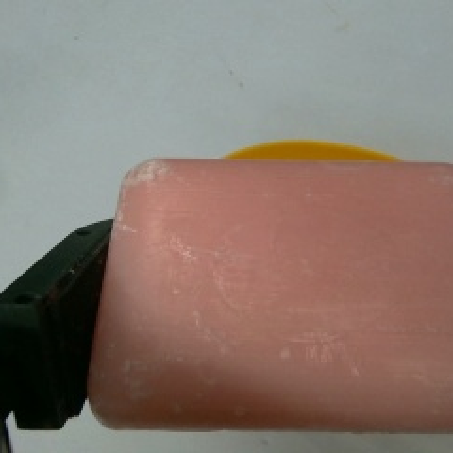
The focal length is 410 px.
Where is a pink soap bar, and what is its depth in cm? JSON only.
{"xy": [306, 306], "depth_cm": 7.2}
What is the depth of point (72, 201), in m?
0.252
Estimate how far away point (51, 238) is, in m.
0.245
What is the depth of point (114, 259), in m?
0.077
